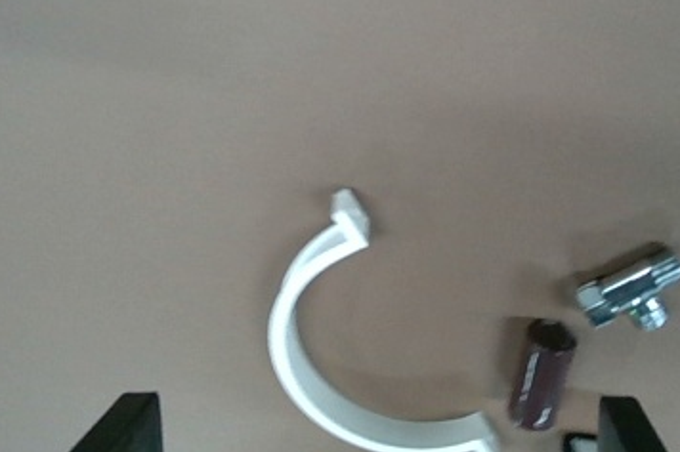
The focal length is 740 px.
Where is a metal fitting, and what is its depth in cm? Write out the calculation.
Pixel: (631, 283)
Edges: (619, 259), (654, 329)
Size in the image = √((654 - 619)² + (329 - 259)²) = 78 px
Actual size ≈ 4.3 cm
Depth = focal length · actual size / size in the image = 740 · 4.3 / 78 = 40.8 cm
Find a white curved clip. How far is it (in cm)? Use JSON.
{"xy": [358, 426], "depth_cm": 45.6}
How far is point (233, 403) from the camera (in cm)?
47.3
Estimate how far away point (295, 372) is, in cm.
43.6
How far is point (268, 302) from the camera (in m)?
0.439
